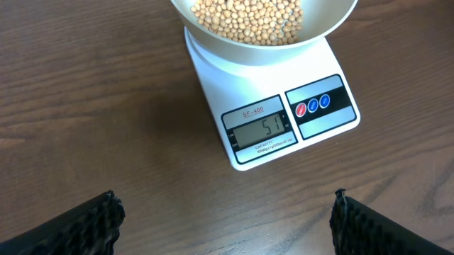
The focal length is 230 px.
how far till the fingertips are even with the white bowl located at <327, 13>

approximately 0.168 m

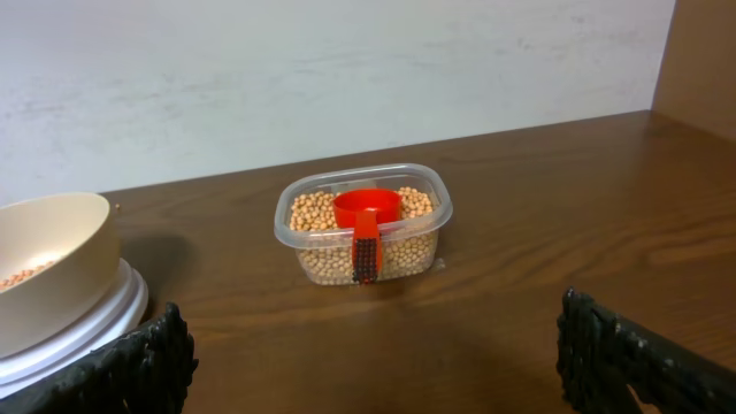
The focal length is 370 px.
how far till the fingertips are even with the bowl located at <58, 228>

approximately 0.246 m

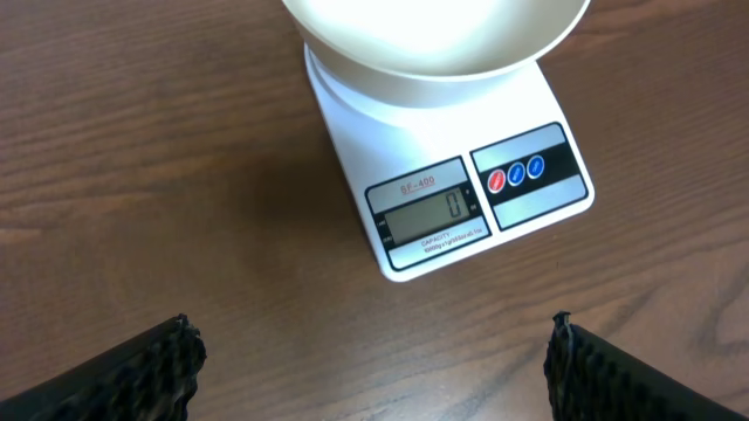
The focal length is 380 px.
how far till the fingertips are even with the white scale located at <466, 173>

approximately 0.159 m

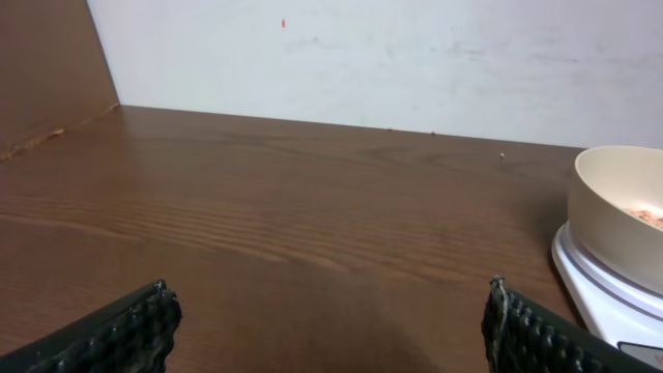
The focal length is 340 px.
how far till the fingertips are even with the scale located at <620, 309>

approximately 0.125 m

